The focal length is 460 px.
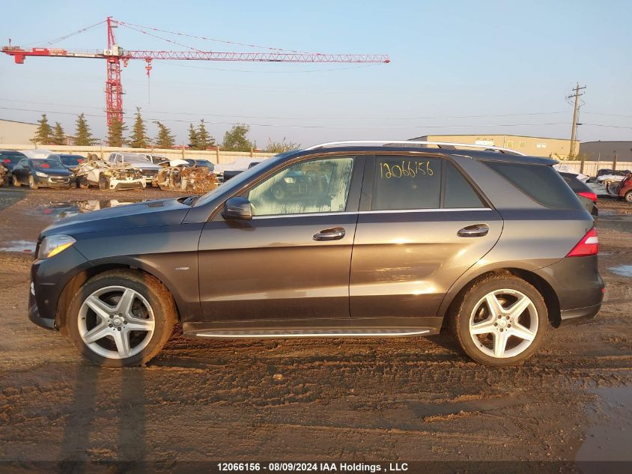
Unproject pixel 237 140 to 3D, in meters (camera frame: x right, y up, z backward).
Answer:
(-10.61, 12.98, -61.45)

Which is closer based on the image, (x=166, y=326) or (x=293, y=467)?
(x=293, y=467)

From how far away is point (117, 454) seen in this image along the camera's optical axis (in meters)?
2.58

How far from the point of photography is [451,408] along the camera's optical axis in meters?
3.13

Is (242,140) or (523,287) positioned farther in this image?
(242,140)

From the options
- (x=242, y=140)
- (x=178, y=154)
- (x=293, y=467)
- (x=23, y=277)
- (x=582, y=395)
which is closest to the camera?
(x=293, y=467)

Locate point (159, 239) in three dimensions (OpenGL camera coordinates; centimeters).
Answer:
(-120, -2, -350)

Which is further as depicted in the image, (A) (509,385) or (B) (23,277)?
(B) (23,277)

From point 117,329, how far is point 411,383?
2307mm

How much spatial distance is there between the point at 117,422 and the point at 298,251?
1.65 m

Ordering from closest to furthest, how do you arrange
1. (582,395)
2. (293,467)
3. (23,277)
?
(293,467)
(582,395)
(23,277)

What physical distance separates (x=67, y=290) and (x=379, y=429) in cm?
260

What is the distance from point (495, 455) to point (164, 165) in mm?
24528

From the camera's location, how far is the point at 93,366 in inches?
143

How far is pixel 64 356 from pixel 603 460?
392 centimetres

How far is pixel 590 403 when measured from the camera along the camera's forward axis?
3.23m

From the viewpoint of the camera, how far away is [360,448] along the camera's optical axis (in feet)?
8.75

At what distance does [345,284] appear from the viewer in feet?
11.6

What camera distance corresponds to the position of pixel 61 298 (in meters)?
3.60

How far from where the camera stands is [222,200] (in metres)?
3.63

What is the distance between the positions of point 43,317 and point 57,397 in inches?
29.6

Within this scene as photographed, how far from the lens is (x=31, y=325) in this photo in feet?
14.6

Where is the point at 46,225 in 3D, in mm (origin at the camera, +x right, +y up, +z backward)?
(-6248, 278, -10623)
